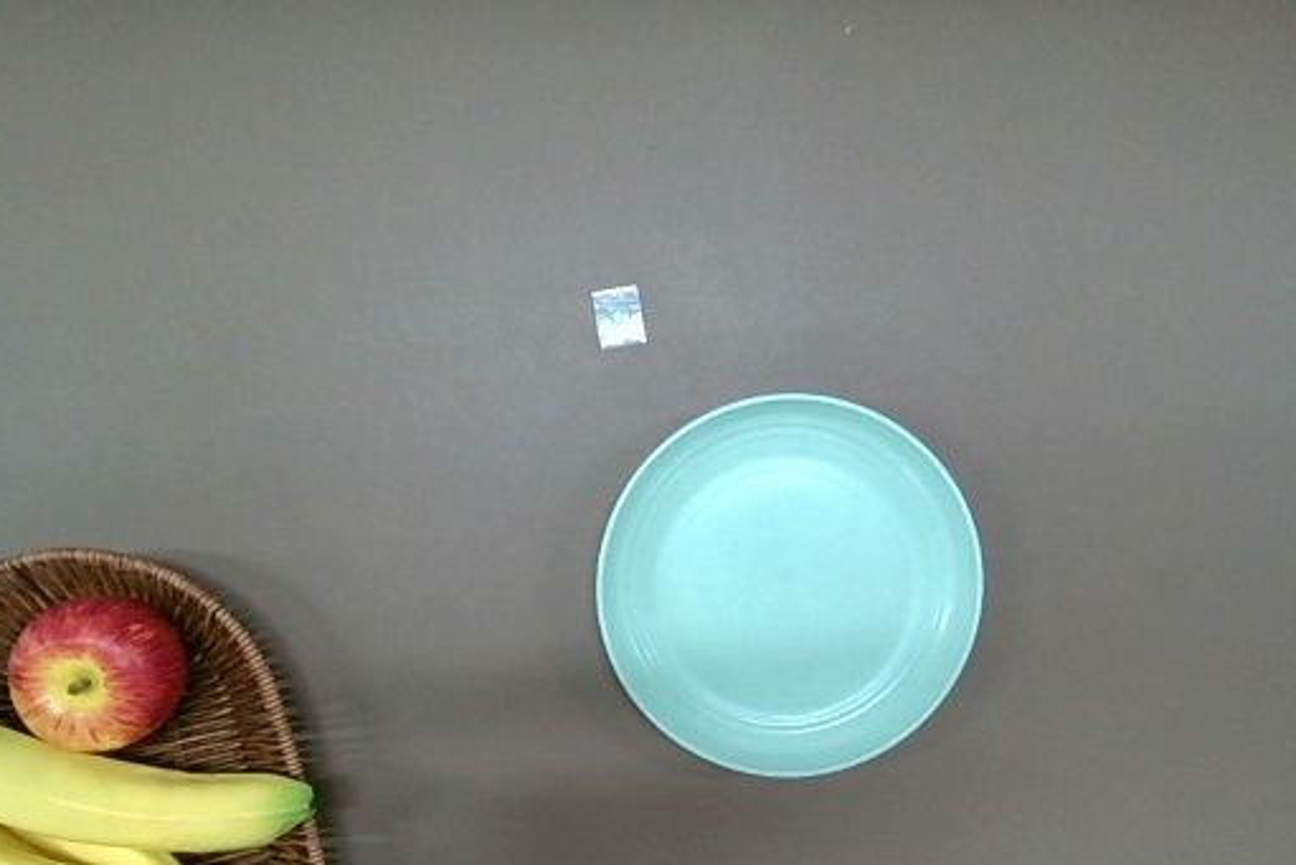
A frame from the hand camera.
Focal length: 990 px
Operator: The wicker basket seen at [232, 721] is how far from the camera?
a. 0.510m
b. 0.832m
Robot: a. 0.510m
Operator: Determine whether the pale green plate seen at [790, 582] is narrower than 0.09m.
a. Yes
b. No
Robot: b. No
Operator: please estimate depth for the pale green plate seen at [790, 582]
a. 0.237m
b. 0.519m
Robot: b. 0.519m
Operator: Roughly how far is the pale green plate seen at [790, 582] from the wicker basket seen at [232, 721] in the actual scene?
a. 0.301m
b. 0.153m
Robot: a. 0.301m
